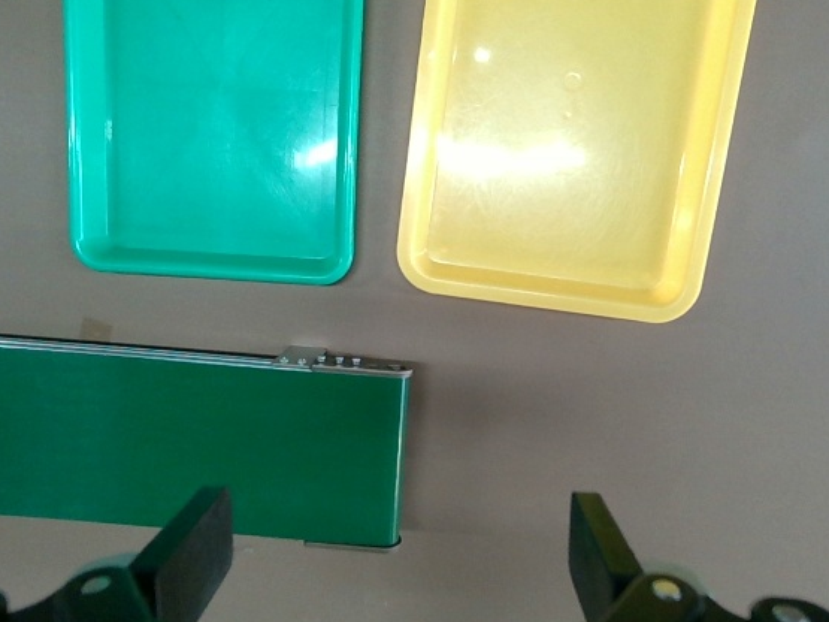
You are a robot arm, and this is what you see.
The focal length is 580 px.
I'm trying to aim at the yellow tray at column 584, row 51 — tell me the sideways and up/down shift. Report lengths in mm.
right: 135 millimeters / up: 228 millimeters
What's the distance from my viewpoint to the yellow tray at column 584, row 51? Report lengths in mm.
497 millimeters
